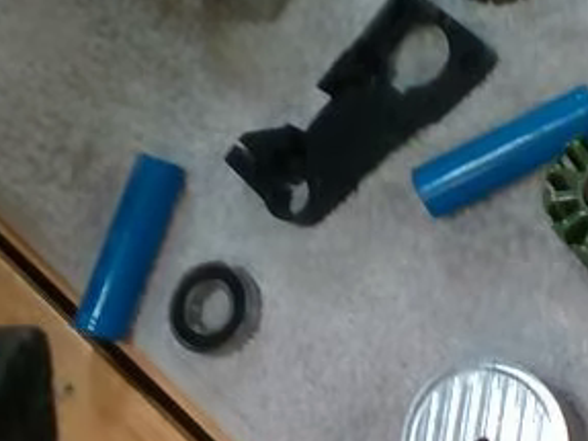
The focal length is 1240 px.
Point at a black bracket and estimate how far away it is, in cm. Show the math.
Position in the image: (367, 119)
Opposite edges: (265, 202), (454, 20)
Apparent size = √((454 - 265)² + (202 - 20)²) = 262 px
Physical size ≈ 9.1 cm
Depth = focal length · physical size / apparent size = 1240 · 9.1 / 262 = 43.1 cm
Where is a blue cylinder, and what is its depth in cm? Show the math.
Position in the image: (527, 142)
Opposite edges: (498, 128), (523, 176)
Apparent size = √((523 - 498)² + (176 - 128)²) = 54 px
Physical size ≈ 1.7 cm
Depth = focal length · physical size / apparent size = 1240 · 1.7 / 54 = 39.0 cm
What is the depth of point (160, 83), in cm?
47.3
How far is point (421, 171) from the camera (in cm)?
40.0
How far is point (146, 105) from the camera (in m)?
0.47
